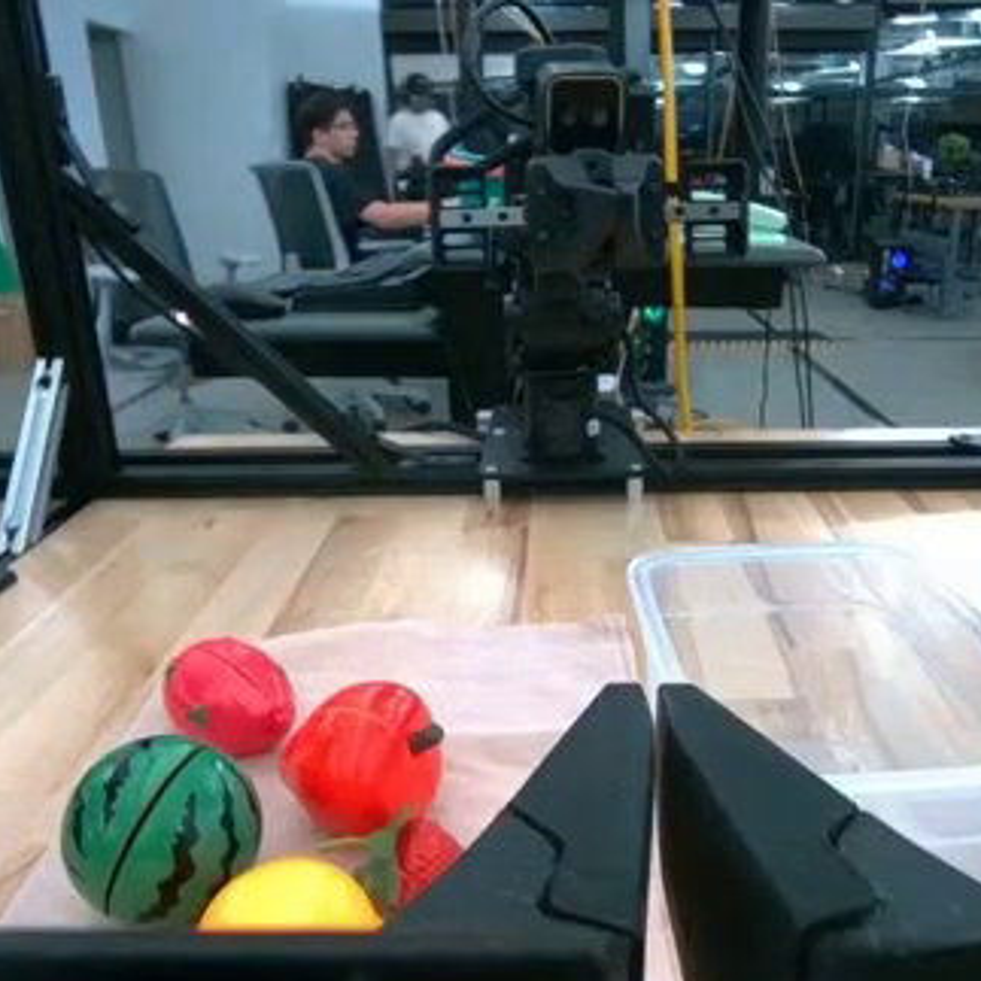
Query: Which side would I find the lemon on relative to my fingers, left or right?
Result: left
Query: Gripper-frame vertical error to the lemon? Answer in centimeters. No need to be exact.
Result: down 14 centimetres
